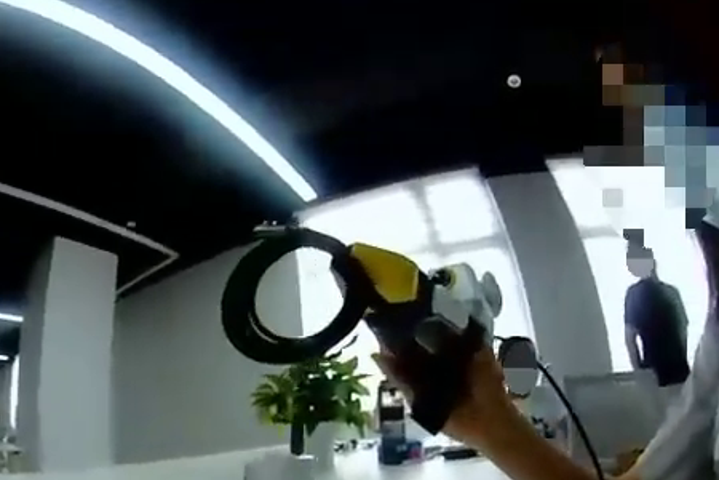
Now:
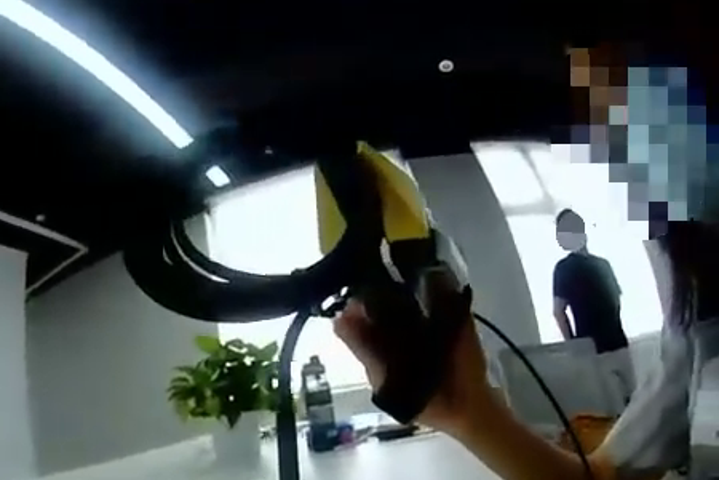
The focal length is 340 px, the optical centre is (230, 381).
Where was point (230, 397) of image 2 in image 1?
[311, 407]
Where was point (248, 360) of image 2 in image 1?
[330, 373]
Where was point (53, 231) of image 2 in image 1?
[145, 237]
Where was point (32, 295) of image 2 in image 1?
[122, 295]
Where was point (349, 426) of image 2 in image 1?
[418, 443]
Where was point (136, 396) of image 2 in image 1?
[219, 400]
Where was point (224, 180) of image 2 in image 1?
[311, 195]
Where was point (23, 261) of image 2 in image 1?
[114, 263]
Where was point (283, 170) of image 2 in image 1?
[368, 187]
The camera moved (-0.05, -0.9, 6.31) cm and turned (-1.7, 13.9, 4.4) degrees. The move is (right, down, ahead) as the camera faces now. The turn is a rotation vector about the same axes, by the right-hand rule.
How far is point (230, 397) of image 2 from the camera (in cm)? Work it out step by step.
In image 1: (311, 407)
Lens distortion: small
Corrected for the turn = (311, 407) rotated by (1.7, -13.9, -4.4) degrees = (228, 393)
Parallax in y = 393 - 397 = -4 px, too small to triangulate
Depth: about 88.8 cm
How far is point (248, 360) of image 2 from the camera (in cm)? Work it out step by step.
In image 1: (330, 373)
Lens distortion: small
Corrected for the turn = (330, 373) rotated by (1.7, -13.9, -4.4) degrees = (244, 359)
Parallax in x = 244 - 248 = -4 px, too small to triangulate
Depth: about 97.4 cm
